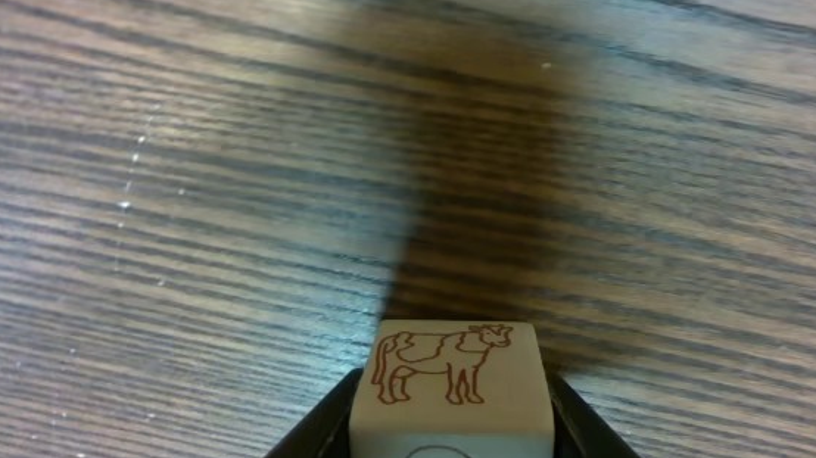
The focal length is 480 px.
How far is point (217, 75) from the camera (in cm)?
8.8
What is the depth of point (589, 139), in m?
0.09
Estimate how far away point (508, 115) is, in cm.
8.5
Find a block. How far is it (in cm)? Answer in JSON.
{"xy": [451, 424], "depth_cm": 7.3}
